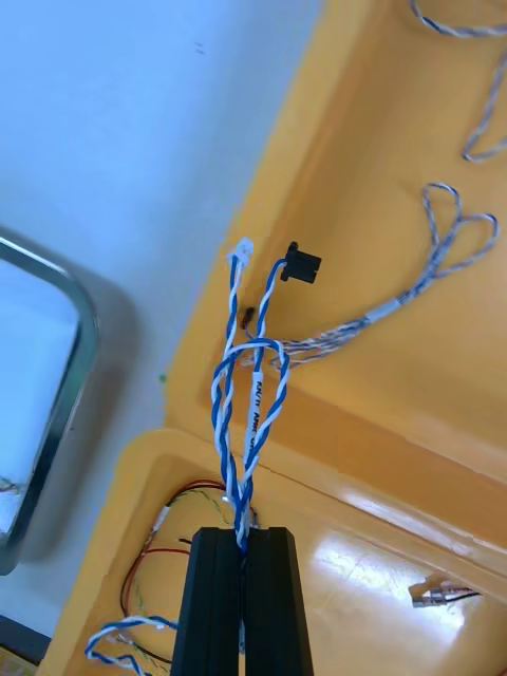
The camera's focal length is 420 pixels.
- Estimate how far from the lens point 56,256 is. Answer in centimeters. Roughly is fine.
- Estimated at 26 cm.
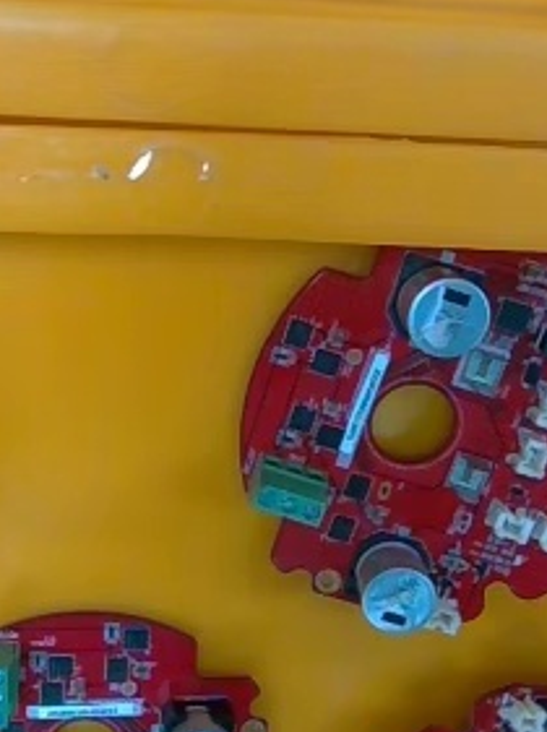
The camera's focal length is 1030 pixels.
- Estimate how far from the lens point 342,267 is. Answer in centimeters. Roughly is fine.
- Estimated at 22 cm.
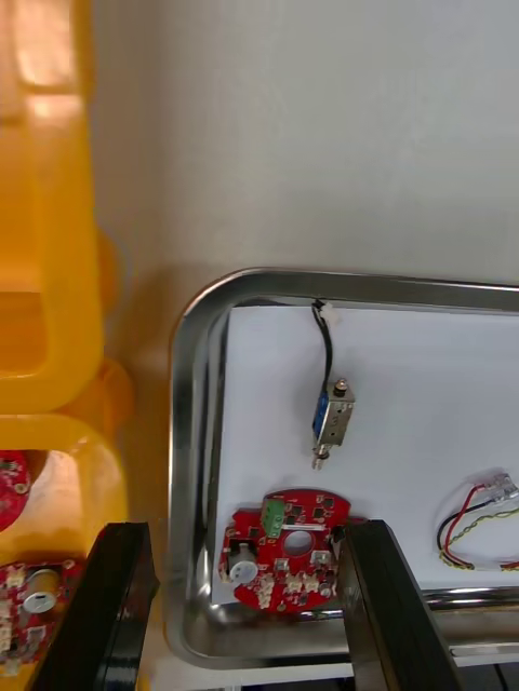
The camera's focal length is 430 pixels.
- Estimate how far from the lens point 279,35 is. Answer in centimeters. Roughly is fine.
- Estimated at 16 cm.
